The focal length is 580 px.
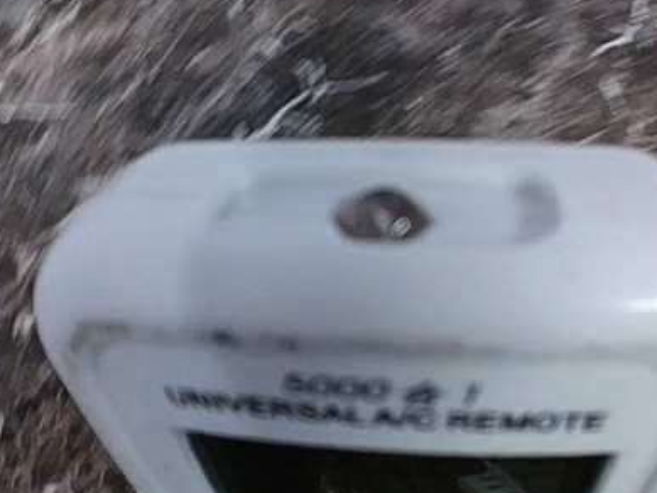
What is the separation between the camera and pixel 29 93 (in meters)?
0.327

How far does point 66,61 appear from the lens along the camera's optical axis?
0.341 meters

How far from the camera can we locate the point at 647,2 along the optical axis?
435 millimetres

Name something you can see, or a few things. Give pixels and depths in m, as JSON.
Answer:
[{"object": "white remote control", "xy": [407, 370], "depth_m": 0.038}]

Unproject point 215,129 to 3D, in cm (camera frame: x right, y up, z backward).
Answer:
(-6.6, 6.7, -32.6)

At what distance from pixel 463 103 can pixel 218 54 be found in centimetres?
15.9

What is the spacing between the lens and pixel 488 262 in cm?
3.6

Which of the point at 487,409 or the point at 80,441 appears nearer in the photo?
the point at 487,409

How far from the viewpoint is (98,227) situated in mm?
43

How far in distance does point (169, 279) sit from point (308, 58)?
1.113ft

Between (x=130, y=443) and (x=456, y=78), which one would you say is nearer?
(x=130, y=443)

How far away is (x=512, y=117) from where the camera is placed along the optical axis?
350mm

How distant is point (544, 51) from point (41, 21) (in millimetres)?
363

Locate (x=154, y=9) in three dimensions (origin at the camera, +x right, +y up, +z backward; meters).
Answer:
(-0.124, 0.162, -0.368)

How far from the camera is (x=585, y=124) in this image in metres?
0.355

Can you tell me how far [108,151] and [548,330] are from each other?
1.040 ft

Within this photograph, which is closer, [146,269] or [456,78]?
[146,269]

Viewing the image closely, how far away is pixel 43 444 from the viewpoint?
0.240 metres
